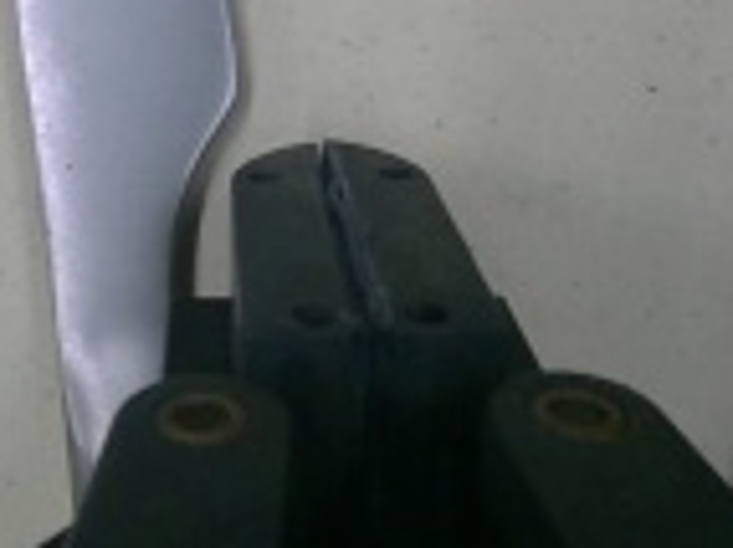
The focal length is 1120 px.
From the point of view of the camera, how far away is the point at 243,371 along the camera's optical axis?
7.4 centimetres

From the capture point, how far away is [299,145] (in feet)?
0.364

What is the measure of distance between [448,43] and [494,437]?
0.054 metres

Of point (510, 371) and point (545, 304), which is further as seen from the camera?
point (545, 304)

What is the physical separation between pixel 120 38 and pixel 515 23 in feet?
0.132

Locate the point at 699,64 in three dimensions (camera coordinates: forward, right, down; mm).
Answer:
(115, 33, -21)

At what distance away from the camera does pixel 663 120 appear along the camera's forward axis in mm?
115

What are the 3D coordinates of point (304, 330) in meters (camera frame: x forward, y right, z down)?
(0.074, -0.004, 0.004)

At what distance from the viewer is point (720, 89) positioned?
11.5cm

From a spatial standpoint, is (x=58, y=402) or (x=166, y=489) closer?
(x=166, y=489)

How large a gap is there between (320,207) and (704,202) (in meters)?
0.046

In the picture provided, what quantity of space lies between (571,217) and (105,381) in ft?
0.161

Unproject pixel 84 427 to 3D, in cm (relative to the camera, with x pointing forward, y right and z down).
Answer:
(10.9, -2.8, 1.5)

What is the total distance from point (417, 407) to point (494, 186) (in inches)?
1.71

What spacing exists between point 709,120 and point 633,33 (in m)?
0.012

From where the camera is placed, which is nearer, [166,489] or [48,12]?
[166,489]

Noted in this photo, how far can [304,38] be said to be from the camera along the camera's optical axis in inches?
4.43

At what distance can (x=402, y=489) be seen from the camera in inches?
3.02

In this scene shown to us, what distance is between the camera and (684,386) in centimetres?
11.6

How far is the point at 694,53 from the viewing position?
0.115m

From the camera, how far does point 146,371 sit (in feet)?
0.328
